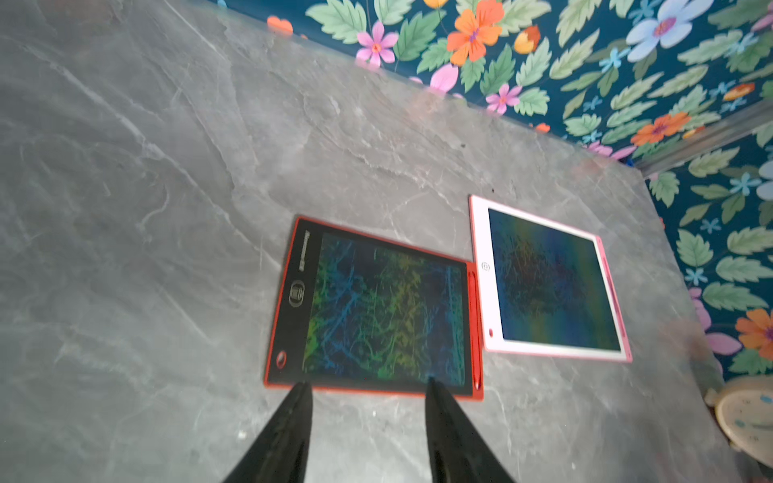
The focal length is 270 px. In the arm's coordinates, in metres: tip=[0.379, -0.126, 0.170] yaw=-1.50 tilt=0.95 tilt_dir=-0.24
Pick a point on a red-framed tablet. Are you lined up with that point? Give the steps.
Red-framed tablet: at (377, 320)
Going straight down, the gripper lands at: (303, 380)
Gap right in the picture ≈ 0.065 m
Gap up in the picture ≈ 0.050 m
Picture right, in the arm's axes = (cos(yaw), sin(yaw)) = (cos(-1.50), sin(-1.50)) = (0.071, -0.997)
Picture up, in the arm's axes = (-sin(yaw), cos(yaw)) = (0.997, 0.071)
Move = gap right × picture right + gap up × picture up = 0.065 × (0.071, -0.997) + 0.050 × (0.997, 0.071) = (0.054, -0.061) m
New position = tip + move = (0.379, -0.126) + (0.054, -0.061) = (0.433, -0.187) m
Length of the move = √(0.054² + (-0.061)²) = 0.081 m
Lined up (within 0.02 m)? 0.081 ≥ 0.02, so no
